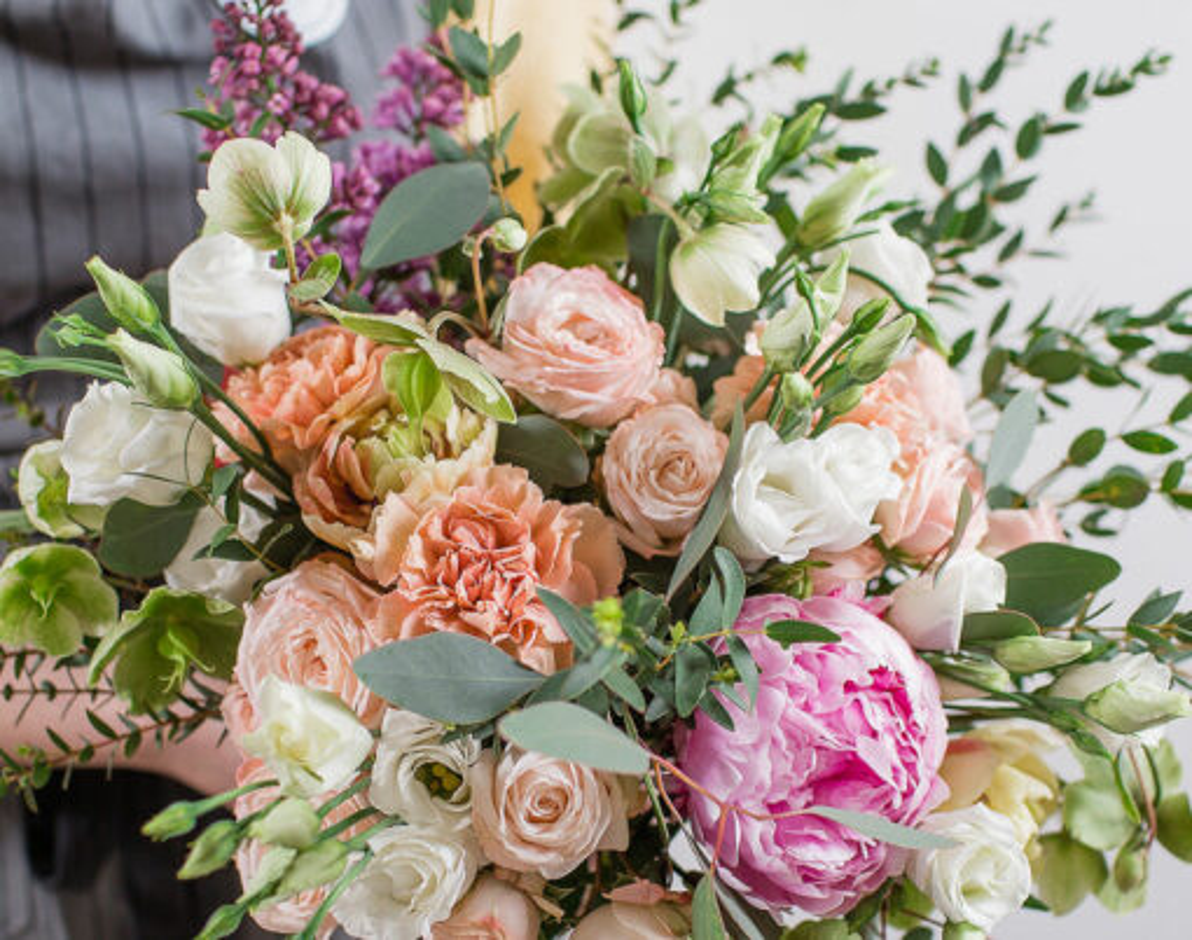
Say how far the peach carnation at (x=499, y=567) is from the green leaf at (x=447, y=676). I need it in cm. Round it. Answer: roughly 4 cm
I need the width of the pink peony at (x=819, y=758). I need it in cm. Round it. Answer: 8 cm
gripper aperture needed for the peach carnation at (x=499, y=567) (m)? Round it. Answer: 0.07 m, roughly.
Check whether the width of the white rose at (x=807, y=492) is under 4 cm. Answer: nope
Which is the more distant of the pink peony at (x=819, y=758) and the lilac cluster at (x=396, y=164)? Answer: The lilac cluster, I'd say.
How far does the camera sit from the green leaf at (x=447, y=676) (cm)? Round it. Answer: Depth: 40 cm.
